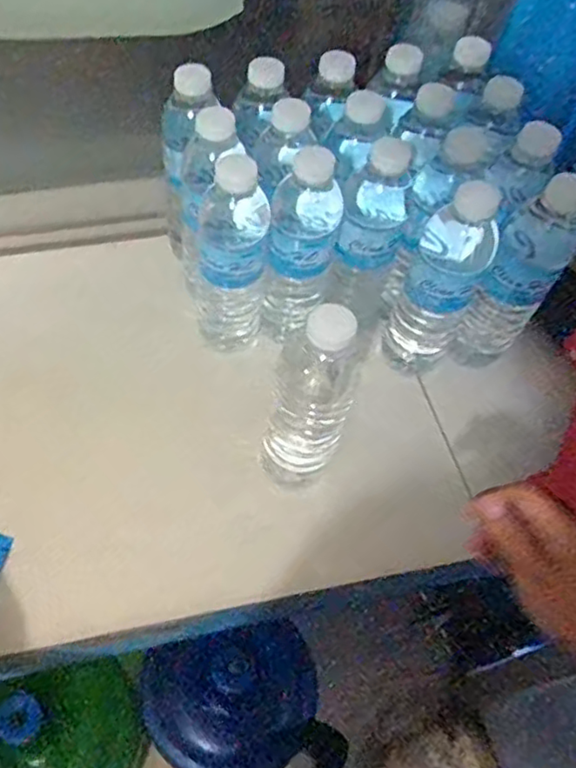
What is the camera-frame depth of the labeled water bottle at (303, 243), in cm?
56.9
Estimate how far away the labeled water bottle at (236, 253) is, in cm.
56.8
